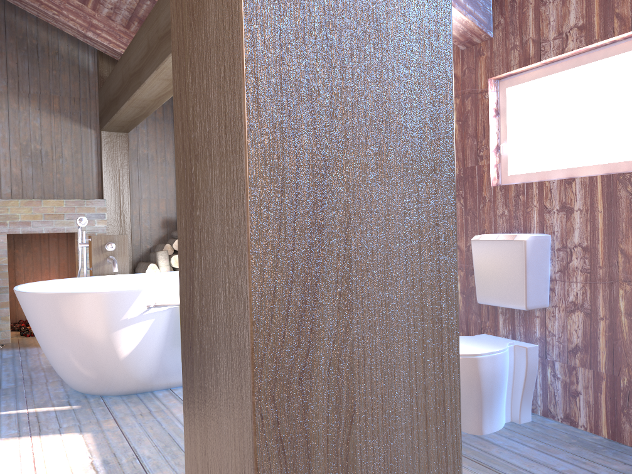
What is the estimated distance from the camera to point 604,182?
244 centimetres

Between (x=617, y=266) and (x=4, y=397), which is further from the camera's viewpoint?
(x=4, y=397)

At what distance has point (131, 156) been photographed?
574 centimetres

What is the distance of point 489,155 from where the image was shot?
3.02 meters

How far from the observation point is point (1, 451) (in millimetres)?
2512

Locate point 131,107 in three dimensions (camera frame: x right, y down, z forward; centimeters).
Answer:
(-149, -105, 450)

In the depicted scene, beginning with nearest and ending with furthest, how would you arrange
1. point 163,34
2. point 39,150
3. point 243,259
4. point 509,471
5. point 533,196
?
point 243,259 < point 509,471 < point 533,196 < point 163,34 < point 39,150

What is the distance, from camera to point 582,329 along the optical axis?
2558mm

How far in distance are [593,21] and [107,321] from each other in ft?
9.33

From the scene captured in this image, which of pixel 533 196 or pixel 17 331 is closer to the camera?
pixel 533 196

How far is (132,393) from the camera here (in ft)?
10.8

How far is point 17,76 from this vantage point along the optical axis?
206 inches

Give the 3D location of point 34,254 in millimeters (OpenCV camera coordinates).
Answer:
(-3218, 201, 6354)

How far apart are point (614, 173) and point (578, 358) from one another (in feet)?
2.81

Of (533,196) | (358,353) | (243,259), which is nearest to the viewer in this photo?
(243,259)

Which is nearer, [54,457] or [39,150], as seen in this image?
[54,457]

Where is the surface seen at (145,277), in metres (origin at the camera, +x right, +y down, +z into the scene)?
(-1.30, 0.31, 4.25)

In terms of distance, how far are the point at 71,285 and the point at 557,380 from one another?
318 cm

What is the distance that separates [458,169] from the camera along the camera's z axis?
10.6ft

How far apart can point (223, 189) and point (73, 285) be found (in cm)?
379

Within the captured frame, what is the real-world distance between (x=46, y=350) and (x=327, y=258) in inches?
125

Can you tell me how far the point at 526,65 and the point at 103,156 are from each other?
4.18m

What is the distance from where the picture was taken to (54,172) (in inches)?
212
